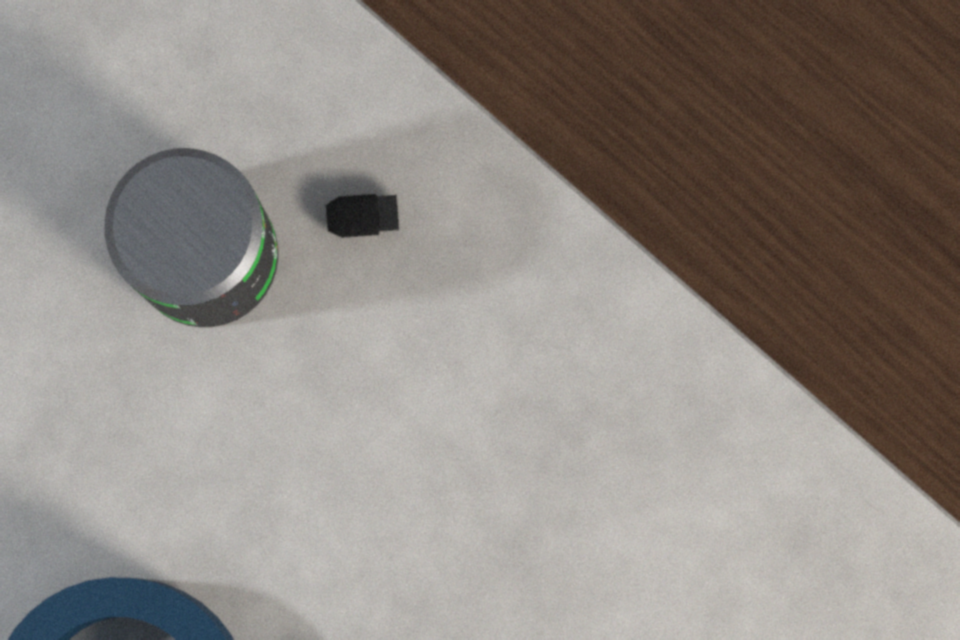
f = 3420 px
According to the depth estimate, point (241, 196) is 1.42 m from the camera.
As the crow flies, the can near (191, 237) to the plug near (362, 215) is 0.13 m.
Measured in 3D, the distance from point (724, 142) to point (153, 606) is 0.90 m.
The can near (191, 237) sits 1.42 m from the camera.
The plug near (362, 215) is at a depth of 1.53 m.
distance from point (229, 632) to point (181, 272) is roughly 0.19 m
